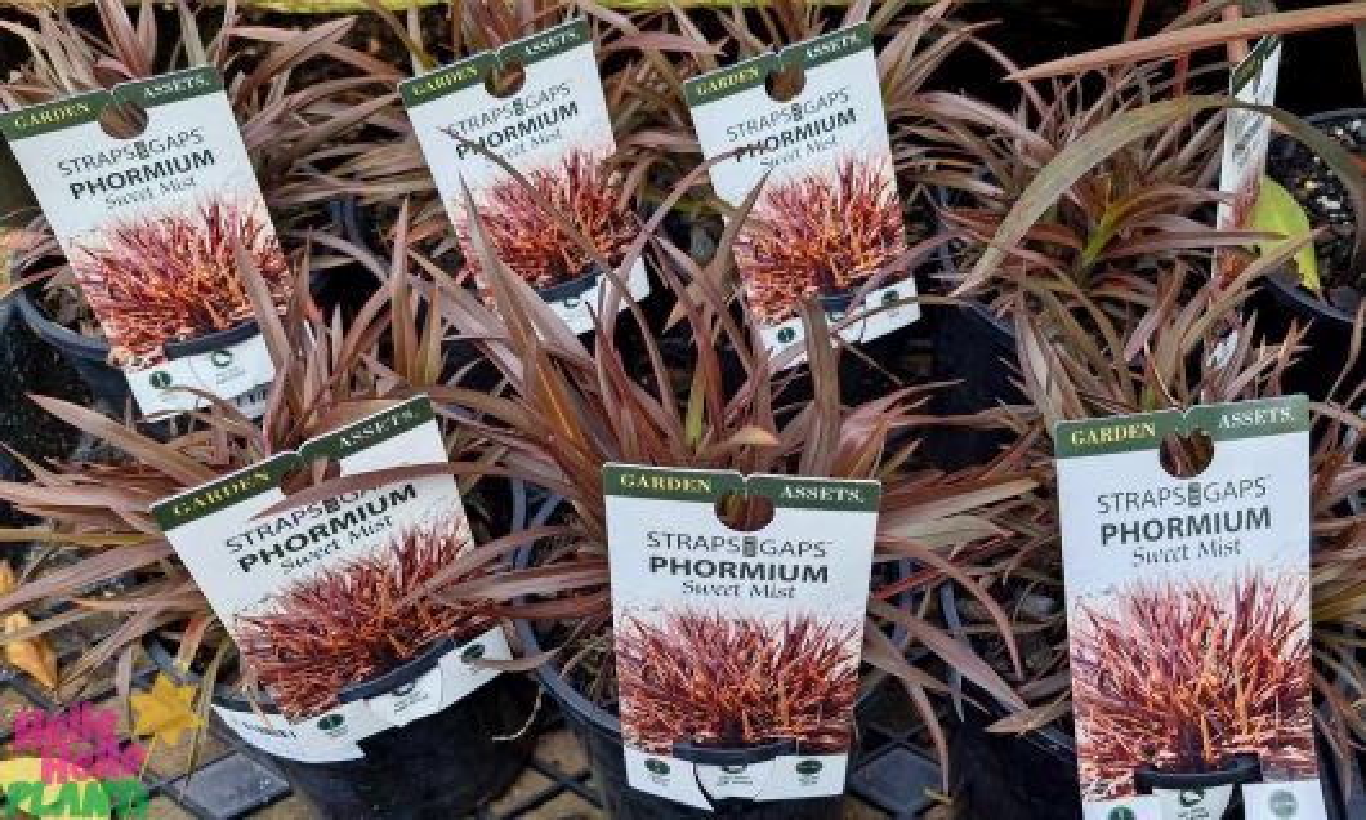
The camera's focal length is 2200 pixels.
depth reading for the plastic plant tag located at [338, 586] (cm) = 75
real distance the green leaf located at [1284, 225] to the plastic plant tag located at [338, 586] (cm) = 39
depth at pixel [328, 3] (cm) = 101
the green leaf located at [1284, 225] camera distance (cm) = 85
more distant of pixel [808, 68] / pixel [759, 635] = pixel [808, 68]
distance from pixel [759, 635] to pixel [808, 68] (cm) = 24
